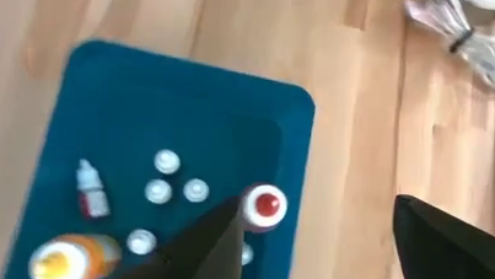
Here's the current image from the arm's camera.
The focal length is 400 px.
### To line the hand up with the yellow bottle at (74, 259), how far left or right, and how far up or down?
13.7 cm left / 8.8 cm down

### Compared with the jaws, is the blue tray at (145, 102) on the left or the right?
left

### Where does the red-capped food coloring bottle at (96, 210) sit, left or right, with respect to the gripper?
left

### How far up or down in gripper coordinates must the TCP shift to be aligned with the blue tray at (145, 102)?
2.8 cm down

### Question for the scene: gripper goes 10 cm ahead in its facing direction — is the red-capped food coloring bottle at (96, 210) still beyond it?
yes

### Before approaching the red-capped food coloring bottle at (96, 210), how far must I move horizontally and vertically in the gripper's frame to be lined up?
16.0 cm left / 9.7 cm down

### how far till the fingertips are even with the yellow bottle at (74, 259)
about 10.1 cm

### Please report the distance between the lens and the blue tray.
about 35.1 cm

